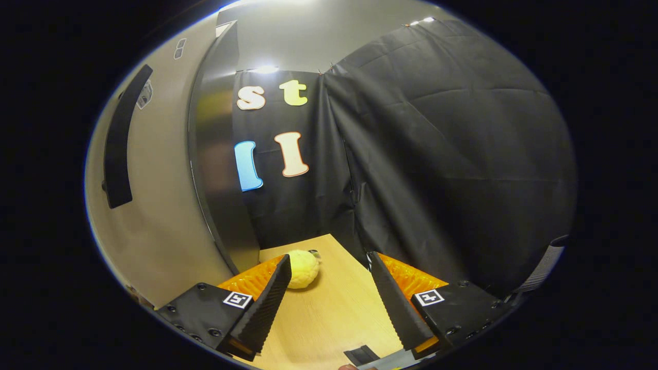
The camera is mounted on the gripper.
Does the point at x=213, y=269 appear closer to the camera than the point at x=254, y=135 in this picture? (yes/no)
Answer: yes
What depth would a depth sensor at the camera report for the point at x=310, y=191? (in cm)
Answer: 105.0 centimeters
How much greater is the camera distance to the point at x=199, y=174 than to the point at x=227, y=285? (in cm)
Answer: 15.1 centimeters
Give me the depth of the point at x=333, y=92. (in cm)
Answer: 103.5 centimeters
